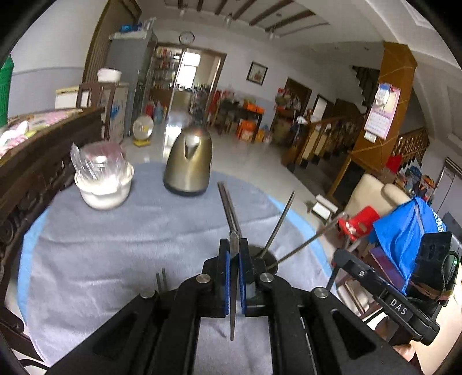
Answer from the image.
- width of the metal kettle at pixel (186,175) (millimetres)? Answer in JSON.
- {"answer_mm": 130}
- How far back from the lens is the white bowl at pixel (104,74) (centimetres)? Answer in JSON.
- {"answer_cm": 125.2}
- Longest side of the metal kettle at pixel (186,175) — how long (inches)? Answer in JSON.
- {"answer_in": 8.3}
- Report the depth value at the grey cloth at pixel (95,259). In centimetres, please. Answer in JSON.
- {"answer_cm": 27.0}
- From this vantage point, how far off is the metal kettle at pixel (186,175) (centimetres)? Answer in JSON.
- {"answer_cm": 50.8}
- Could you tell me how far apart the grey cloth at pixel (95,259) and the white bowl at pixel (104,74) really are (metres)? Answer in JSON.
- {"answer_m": 2.146}
